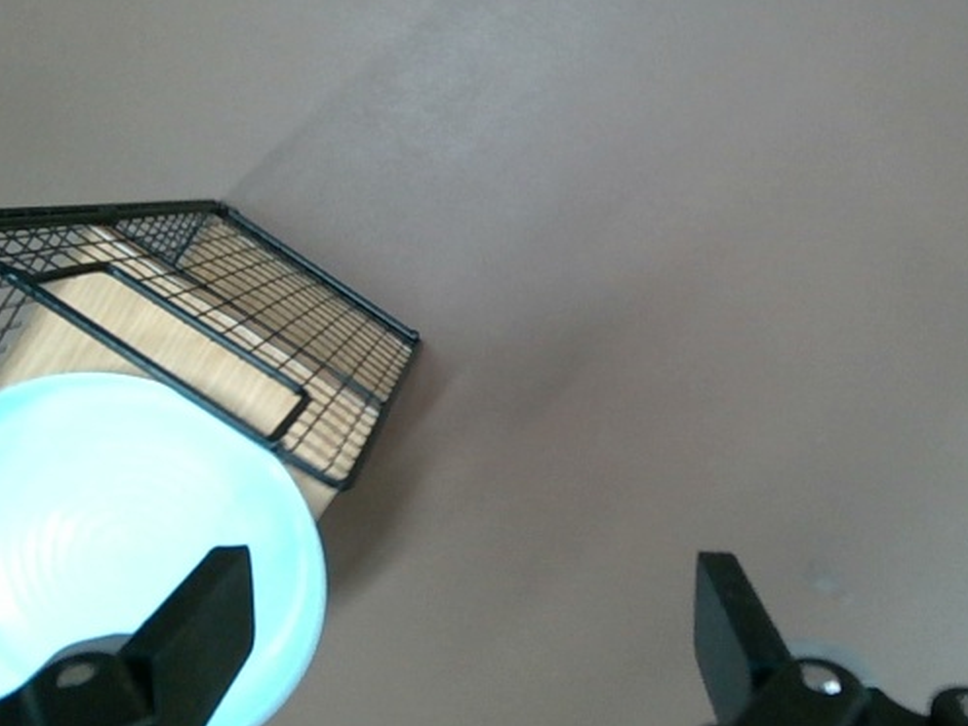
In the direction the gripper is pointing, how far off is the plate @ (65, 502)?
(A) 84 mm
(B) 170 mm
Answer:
B
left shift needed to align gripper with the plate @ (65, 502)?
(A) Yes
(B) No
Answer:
A
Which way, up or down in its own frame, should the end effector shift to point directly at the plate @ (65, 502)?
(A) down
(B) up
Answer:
A
